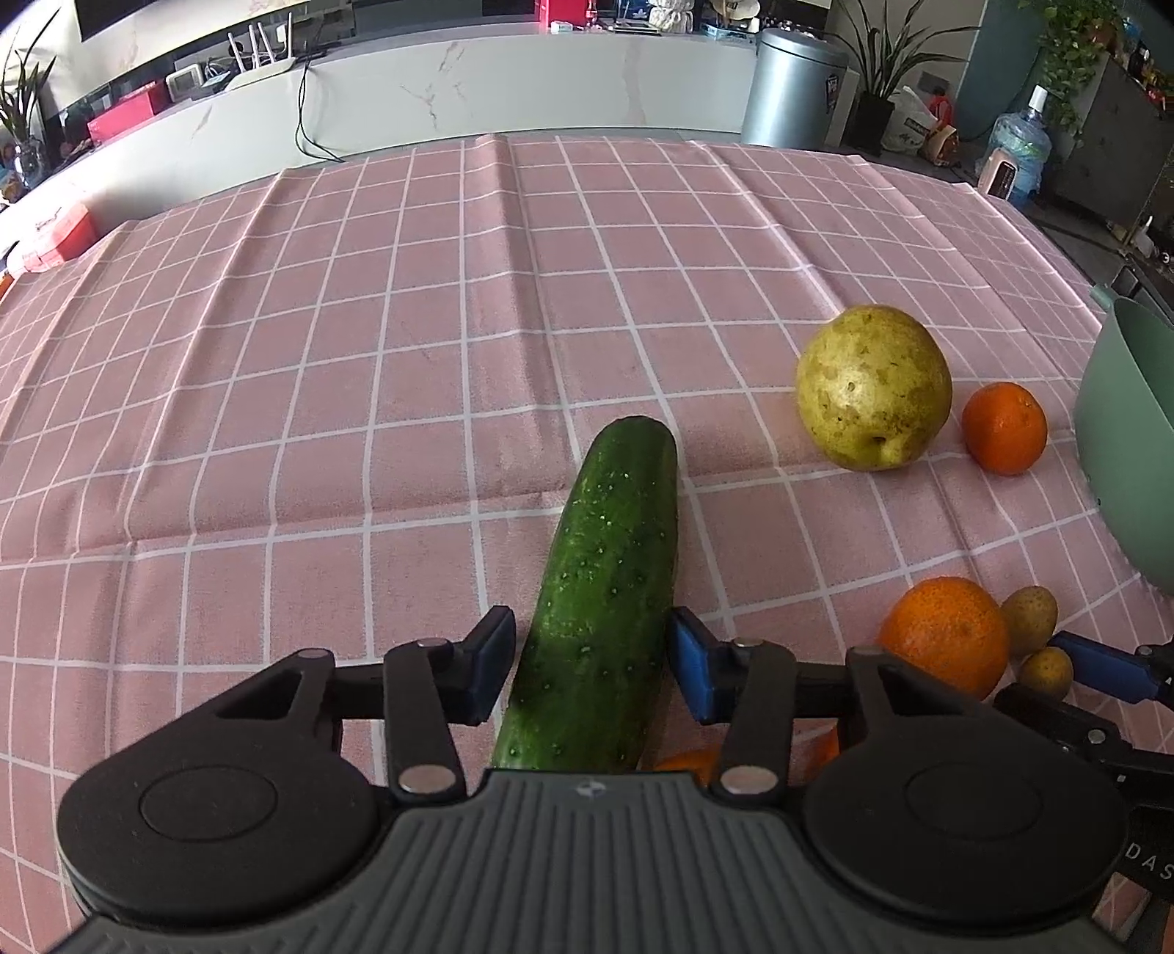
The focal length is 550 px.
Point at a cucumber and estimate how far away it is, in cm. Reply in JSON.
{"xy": [585, 690], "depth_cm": 12.7}
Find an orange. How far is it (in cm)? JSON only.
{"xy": [1004, 422], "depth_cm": 19.6}
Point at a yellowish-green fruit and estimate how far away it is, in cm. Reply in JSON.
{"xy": [874, 389], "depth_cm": 16.9}
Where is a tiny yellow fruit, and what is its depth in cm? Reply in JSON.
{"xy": [1029, 610], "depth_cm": 15.5}
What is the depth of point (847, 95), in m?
1.30
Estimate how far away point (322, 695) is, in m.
0.08
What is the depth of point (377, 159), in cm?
35.2
